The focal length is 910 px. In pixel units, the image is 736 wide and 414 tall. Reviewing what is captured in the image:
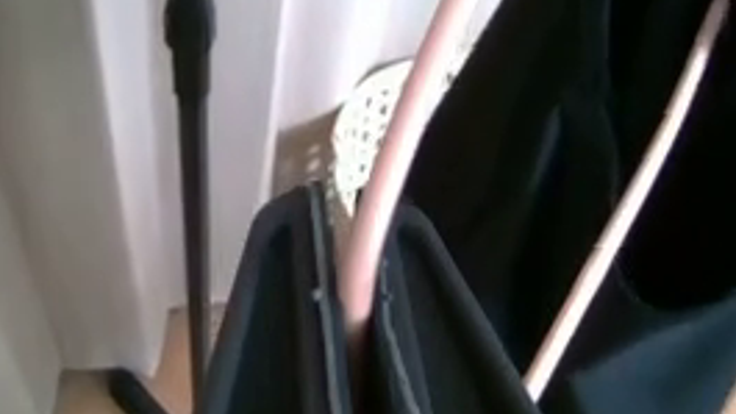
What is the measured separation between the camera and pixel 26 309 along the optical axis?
3.378 feet

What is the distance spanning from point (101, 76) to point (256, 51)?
21.3 centimetres

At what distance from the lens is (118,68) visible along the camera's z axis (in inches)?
32.97

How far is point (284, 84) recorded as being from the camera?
103.0cm

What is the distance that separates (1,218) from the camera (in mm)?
909

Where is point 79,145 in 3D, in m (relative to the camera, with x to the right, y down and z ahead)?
(-0.290, -0.061, 0.887)

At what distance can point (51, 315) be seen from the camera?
1.108 meters

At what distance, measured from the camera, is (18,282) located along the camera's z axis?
3.260 ft

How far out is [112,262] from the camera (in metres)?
1.056

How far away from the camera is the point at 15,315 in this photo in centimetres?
100.6

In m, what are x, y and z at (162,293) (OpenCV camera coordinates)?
(-0.267, 0.111, 1.145)

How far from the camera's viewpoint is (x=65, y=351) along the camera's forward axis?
118.2cm

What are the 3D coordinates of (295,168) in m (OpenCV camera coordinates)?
(-0.096, -0.049, 1.172)
